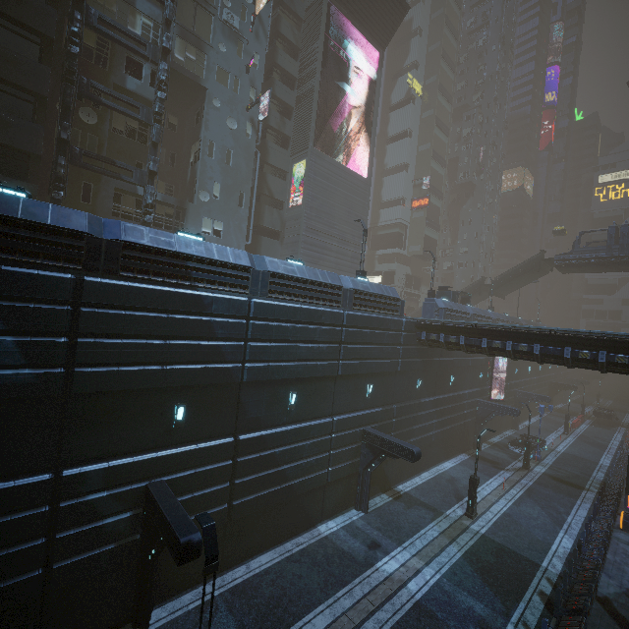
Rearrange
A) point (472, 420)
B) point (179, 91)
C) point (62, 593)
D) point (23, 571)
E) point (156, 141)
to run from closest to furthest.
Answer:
point (23, 571) → point (62, 593) → point (156, 141) → point (179, 91) → point (472, 420)

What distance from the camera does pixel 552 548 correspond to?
17375mm

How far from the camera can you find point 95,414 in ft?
33.5

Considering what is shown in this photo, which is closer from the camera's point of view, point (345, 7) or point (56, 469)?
point (56, 469)

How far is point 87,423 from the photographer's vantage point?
1009 cm

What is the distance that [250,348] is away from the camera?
13.7 m

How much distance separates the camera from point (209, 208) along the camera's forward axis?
2495 cm

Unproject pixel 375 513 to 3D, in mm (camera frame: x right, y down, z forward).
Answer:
(3711, 12023, 19000)

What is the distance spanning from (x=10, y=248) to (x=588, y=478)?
132ft

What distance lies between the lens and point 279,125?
1204 inches

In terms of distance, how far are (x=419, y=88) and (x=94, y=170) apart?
58.5 meters

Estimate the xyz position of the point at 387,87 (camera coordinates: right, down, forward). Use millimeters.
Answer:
(13736, -42498, 59000)

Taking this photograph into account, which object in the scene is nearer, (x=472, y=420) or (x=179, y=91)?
(x=179, y=91)

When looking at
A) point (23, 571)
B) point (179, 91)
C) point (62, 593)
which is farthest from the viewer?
point (179, 91)

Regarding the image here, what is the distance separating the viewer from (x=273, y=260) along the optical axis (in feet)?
50.4

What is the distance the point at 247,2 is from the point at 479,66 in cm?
6412

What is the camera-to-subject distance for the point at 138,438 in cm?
1109

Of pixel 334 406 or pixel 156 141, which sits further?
pixel 156 141

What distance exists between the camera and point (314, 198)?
30219 mm

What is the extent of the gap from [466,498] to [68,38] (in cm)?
3684

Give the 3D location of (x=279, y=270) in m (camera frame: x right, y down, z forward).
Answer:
(-1.68, -2.11, 15.19)

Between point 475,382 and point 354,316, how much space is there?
790 inches

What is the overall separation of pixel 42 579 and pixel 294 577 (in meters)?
9.18
